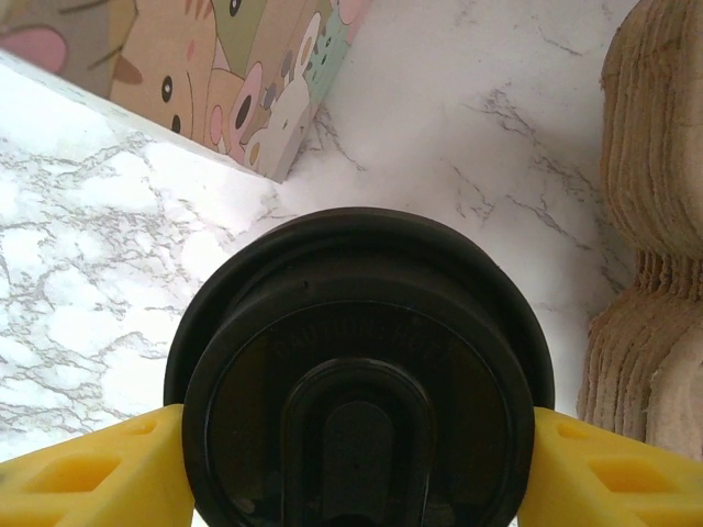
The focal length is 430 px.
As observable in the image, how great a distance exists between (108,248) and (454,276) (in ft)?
0.580

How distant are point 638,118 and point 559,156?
63 mm

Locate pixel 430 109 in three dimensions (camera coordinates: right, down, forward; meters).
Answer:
(0.036, -0.072, 0.196)

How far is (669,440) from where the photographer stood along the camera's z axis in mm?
127

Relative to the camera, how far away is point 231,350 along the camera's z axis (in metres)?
0.079

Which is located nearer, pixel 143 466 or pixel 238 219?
pixel 143 466

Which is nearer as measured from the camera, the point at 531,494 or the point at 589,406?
the point at 531,494

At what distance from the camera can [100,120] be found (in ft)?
0.648

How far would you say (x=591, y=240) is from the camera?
0.665 ft

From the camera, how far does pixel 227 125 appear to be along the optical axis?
101 millimetres

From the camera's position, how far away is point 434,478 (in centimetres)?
8.5

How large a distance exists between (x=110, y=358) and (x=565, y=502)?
0.680 feet

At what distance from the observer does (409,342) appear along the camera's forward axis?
8.0cm

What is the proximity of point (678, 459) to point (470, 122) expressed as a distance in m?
0.160

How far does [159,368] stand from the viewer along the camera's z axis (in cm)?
21.0

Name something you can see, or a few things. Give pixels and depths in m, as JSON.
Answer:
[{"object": "takeout coffee", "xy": [358, 331], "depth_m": 0.079}]

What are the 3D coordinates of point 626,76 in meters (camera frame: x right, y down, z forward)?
(0.091, -0.063, 0.143)
